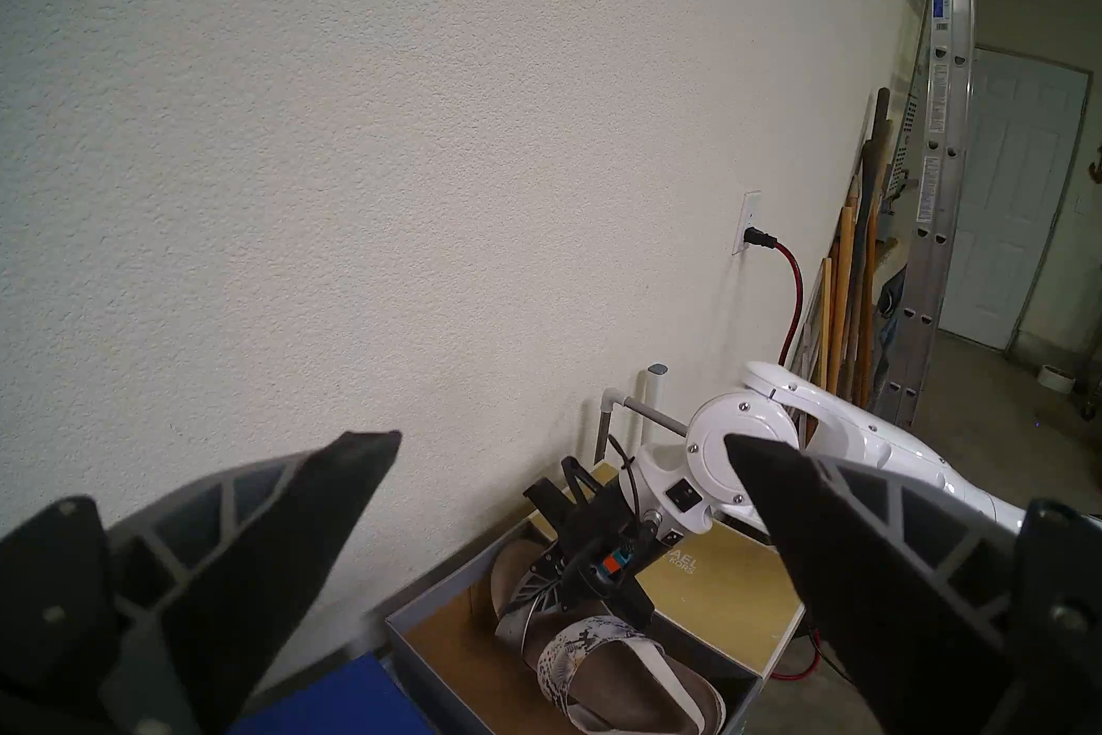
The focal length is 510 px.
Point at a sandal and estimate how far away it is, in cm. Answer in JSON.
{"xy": [607, 674], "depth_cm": 37.2}
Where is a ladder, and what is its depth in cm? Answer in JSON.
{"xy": [901, 366], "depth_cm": 190.6}
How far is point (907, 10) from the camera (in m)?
1.523
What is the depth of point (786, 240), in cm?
114.9
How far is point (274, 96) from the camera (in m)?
0.283
